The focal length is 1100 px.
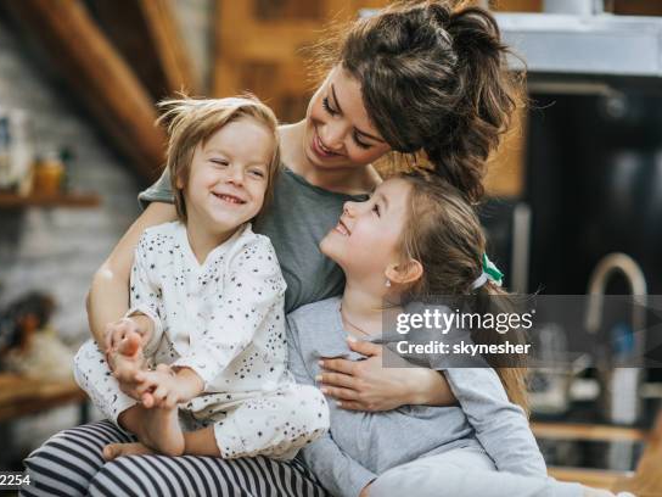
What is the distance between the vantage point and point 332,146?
176cm

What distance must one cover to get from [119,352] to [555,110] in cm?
329

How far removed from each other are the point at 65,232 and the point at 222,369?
109 inches

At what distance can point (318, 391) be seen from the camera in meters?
1.59

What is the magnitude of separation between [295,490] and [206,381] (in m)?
0.25

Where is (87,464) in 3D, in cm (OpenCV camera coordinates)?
(-35, 31, 159)

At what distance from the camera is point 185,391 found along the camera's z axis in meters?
1.49

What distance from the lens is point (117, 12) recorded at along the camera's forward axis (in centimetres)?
407

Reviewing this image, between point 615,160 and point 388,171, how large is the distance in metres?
2.64

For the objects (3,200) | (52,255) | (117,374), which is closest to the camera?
(117,374)

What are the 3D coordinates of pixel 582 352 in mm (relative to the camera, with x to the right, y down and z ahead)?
(911, 377, 4002)

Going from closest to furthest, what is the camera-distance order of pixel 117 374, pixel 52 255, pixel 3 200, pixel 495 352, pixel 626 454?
pixel 117 374 < pixel 495 352 < pixel 626 454 < pixel 3 200 < pixel 52 255

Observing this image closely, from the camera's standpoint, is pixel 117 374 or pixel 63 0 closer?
pixel 117 374

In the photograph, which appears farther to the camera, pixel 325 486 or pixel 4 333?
pixel 4 333

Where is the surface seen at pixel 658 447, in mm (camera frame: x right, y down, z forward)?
(791, 480, 2664)

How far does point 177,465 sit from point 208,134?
1.69 feet

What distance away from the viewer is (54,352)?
11.4 feet

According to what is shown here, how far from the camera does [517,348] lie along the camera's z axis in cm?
183

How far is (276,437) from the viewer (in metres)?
1.57

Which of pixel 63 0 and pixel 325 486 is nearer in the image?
pixel 325 486

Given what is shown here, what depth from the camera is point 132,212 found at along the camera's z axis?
4.74 meters

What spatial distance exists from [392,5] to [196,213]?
0.50 metres

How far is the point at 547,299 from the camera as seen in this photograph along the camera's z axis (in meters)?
2.38
